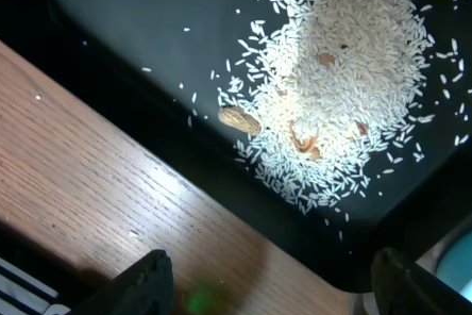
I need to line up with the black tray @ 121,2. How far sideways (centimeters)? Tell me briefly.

Estimate: 8.5 cm left.

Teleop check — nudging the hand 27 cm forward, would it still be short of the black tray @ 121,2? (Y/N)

N.

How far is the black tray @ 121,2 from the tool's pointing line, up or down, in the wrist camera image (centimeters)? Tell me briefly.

5.9 cm up.

